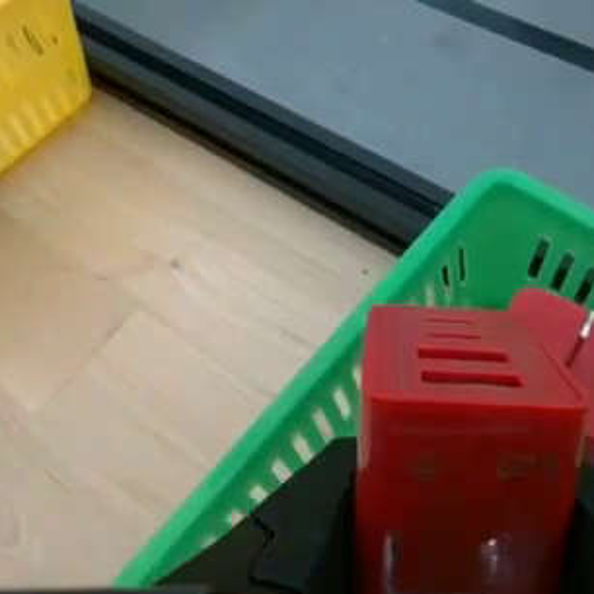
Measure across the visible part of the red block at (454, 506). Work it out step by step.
True span ≈ 2.6 cm
Opposite edges: (357, 502), (569, 512)
Span in pixels = √((569 − 357)² + (512 − 502)²) = 212 px
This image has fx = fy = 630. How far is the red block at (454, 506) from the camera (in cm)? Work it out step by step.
Depth = focal length × true span / span in pixels = 630 × 2.6 / 212 = 7.7 cm
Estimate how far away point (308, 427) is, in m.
0.132
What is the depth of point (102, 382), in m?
0.195
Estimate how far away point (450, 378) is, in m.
0.078
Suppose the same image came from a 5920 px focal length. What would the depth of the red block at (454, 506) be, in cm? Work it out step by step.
Depth = focal length × true span / span in pixels = 5920 × 2.6 / 212 = 72.6 cm
